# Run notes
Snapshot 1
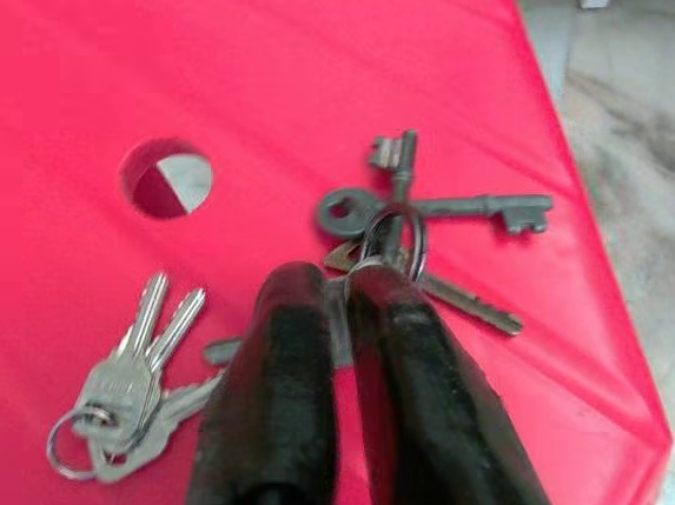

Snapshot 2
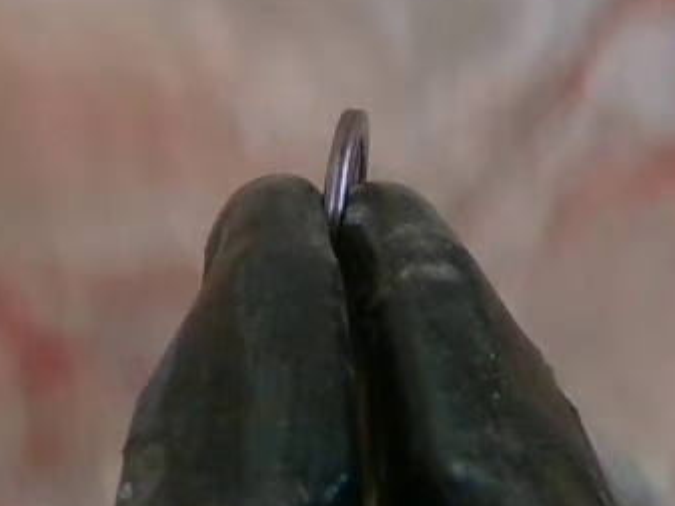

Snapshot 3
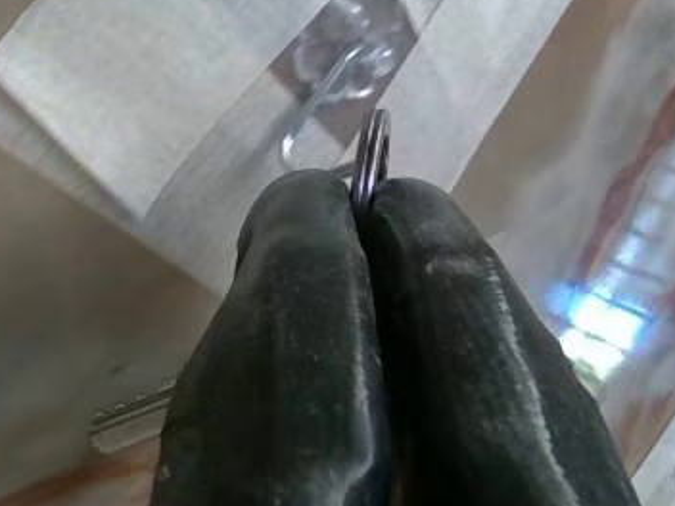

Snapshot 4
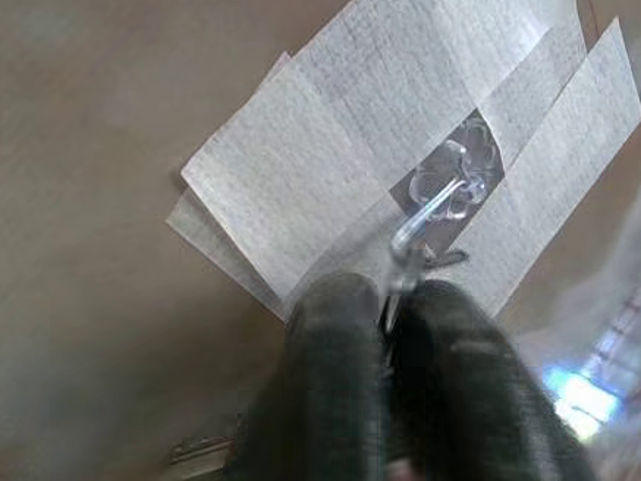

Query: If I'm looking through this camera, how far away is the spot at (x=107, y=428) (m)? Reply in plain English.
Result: From the look of it, the spot at (x=107, y=428) is 0.103 meters from the camera.
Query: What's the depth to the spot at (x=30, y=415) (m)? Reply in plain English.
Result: The camera sees the spot at (x=30, y=415) at a depth of 0.094 meters.
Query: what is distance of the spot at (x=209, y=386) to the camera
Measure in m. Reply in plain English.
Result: Seen from the camera, the spot at (x=209, y=386) lies at a depth of 0.111 meters.
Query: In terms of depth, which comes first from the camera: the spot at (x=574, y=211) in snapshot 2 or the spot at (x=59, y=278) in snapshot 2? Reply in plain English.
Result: Of the spot at (x=59, y=278) in snapshot 2 and the spot at (x=574, y=211) in snapshot 2, the one nearer the lens is the spot at (x=59, y=278) in snapshot 2.
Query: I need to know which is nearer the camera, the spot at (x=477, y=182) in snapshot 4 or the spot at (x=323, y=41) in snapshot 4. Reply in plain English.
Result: Between the spot at (x=477, y=182) in snapshot 4 and the spot at (x=323, y=41) in snapshot 4, the one closer to the camera is the spot at (x=323, y=41) in snapshot 4.
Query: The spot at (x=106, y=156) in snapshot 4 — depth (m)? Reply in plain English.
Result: Looking through the camera, the spot at (x=106, y=156) in snapshot 4 is about 0.086 meters away.
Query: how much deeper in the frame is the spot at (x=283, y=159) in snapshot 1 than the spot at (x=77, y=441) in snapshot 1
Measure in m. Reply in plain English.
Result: The depth gap between the spot at (x=77, y=441) in snapshot 1 and the farther spot at (x=283, y=159) in snapshot 1 is 0.032 meters.
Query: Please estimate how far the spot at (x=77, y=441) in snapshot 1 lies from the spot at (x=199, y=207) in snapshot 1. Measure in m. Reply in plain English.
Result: As the crow flies, the spot at (x=77, y=441) in snapshot 1 to the spot at (x=199, y=207) in snapshot 1 is 0.075 meters.
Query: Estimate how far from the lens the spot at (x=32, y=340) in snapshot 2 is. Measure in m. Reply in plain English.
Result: The estimated depth of the spot at (x=32, y=340) in snapshot 2 from the camera is 0.268 meters.
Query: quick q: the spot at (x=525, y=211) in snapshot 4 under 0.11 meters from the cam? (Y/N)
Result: N
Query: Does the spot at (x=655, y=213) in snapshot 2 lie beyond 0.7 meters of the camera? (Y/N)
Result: N
